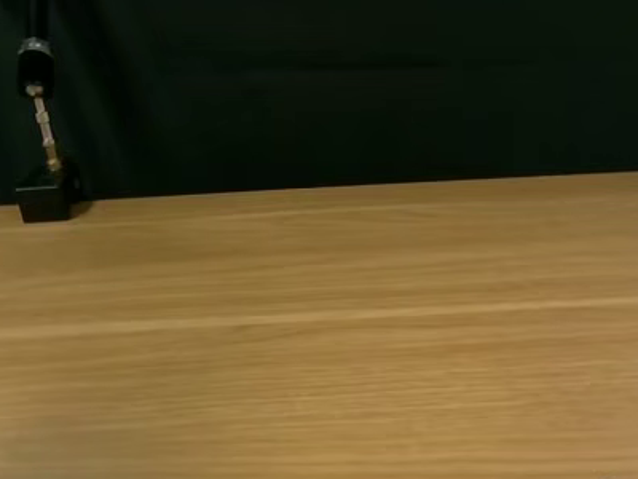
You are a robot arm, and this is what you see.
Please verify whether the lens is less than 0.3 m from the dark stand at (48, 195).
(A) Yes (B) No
B
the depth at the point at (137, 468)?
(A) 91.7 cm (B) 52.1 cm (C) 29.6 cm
C
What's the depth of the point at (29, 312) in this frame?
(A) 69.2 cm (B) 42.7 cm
B
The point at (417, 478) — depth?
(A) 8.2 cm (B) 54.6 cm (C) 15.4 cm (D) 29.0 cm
D
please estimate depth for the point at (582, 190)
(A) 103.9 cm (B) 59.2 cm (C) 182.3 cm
B
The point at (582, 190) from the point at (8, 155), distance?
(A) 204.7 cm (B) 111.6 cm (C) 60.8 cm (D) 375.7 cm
C
